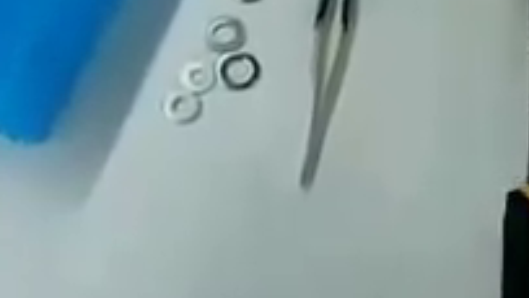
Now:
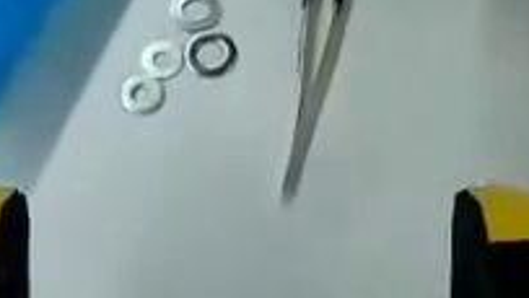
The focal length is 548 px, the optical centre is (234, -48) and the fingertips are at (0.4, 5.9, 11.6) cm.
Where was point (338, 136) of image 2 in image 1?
[351, 136]
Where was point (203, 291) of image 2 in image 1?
[238, 268]
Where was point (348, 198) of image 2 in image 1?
[356, 189]
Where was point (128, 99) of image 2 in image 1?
[170, 111]
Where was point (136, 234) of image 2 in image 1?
[181, 223]
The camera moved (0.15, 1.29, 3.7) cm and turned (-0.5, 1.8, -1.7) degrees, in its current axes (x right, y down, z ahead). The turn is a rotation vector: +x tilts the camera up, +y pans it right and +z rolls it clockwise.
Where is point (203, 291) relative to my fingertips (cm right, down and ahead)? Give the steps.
Same point in image 1: (238, 268)
Lens distortion: too large to triangulate
Depth by eye ≈ 14.0 cm
Right of the camera ≈ -0.9 cm
Down from the camera ≈ 10.1 cm
Offset = (right, down, depth) - fingertips = (-0.9, 10.1, 14.0) - (0.4, 5.9, 11.6) = (-1.3, 4.2, 2.4) cm
Would the fingertips close on that exact spot? no
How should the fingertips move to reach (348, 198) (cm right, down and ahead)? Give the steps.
Same point in image 1: (356, 189)
Lens distortion: noticeable, but triangulation still works here
With the camera's turn undone = (356, 189) rotated by (0.5, -1.8, 1.7) degrees = (331, 185)
Parallax in x = 331 - 348 = -17 px
Pixels from centre = 331 - 234 = 97 px
Depth = (focal length · move right - pixels from centre · move ahead) / parallax = (548 · 0.15 - 97 · 3.7) / (-17) = (82.2 - 358.9) / (-17) = -276.7 / (-17) = 16.3 cm
Right of the camera ≈ 3.7 cm
Down from the camera ≈ 8.0 cm
Offset = (right, down, depth) - fingertips = (3.7, 8.0, 16.3) - (0.4, 5.9, 11.6) = (3.3, 2.1, 4.7) cm
Would the fingertips close on that exact spot? no
